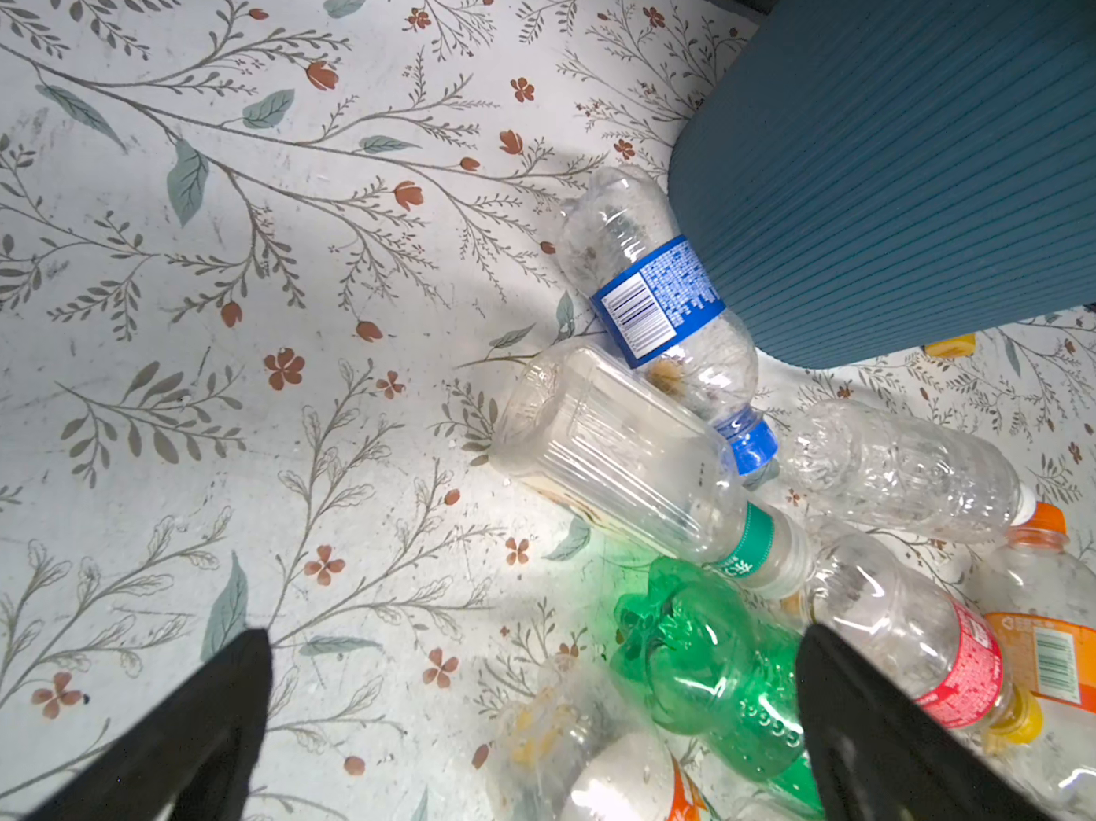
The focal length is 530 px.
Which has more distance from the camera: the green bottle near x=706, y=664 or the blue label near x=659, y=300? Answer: The blue label is farther.
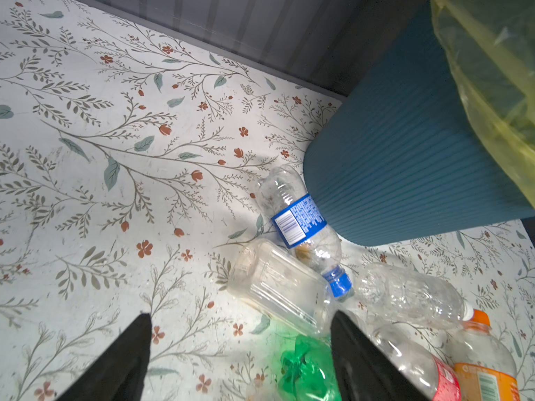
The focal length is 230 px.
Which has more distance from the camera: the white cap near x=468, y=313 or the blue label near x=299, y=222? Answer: The white cap is farther.
